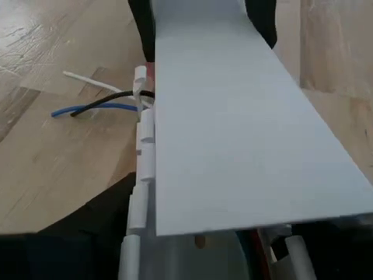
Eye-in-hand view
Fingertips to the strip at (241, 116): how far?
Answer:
approximately 0.043 metres
